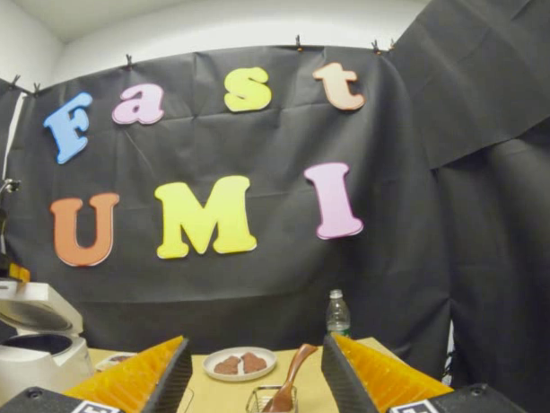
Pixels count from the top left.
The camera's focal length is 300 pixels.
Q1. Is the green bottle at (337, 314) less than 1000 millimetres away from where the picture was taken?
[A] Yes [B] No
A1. A

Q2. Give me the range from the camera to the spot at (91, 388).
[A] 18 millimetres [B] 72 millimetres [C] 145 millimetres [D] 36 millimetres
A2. B

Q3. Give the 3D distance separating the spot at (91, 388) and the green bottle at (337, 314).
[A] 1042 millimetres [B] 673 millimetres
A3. B

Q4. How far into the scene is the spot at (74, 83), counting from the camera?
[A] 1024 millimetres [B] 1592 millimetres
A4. A

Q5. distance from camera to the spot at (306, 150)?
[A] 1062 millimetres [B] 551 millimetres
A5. A

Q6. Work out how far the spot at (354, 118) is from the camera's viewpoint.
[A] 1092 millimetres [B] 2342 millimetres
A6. A

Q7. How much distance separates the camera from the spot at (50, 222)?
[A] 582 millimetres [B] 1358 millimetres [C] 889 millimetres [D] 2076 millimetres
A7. C

